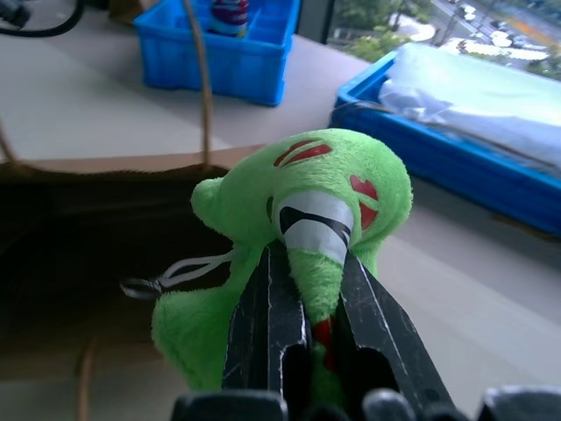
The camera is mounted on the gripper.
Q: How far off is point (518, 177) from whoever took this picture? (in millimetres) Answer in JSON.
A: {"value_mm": 318}
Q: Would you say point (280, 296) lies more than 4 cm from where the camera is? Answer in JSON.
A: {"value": true}
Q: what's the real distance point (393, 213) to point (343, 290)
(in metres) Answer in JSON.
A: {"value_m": 0.042}
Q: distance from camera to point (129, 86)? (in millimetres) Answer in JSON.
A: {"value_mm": 463}
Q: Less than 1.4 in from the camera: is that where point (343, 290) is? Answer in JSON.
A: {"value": false}
